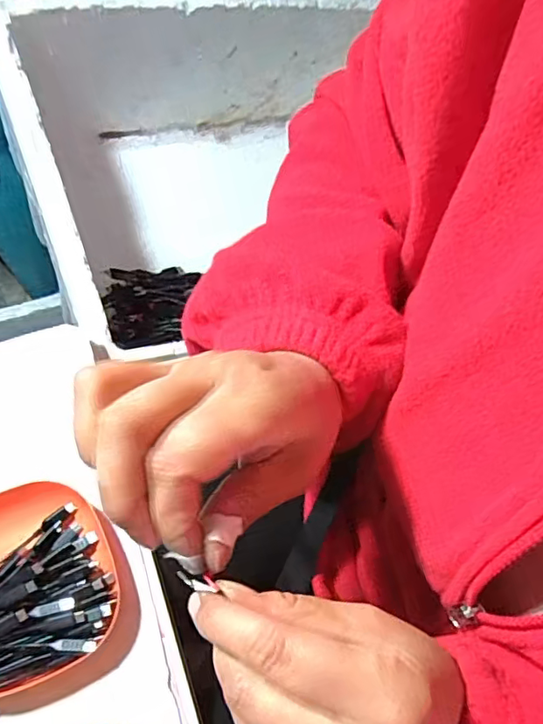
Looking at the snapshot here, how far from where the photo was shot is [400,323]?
0.281m

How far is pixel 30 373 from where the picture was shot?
20.00 inches

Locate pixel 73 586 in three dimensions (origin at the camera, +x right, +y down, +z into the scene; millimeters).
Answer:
(-139, 165, 372)

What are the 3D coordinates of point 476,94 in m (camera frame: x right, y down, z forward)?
(0.081, -0.095, 0.247)

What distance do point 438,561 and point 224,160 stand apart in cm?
70.4

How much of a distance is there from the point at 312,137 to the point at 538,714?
0.322 m

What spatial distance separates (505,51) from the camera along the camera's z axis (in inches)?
9.45

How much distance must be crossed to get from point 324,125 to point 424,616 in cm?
28.7

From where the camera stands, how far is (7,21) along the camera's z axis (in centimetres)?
57.7

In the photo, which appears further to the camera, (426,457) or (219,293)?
(219,293)

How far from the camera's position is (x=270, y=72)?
0.758 metres

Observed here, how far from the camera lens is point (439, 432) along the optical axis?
255 mm

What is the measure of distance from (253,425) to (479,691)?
0.133m

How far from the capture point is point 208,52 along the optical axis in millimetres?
705

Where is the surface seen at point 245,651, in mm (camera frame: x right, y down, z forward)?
(-9, 100, 171)

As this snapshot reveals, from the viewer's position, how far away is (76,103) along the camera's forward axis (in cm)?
71.4

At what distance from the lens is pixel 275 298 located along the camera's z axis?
0.276 metres

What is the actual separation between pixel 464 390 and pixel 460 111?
0.109 metres

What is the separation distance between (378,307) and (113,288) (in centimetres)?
48.3
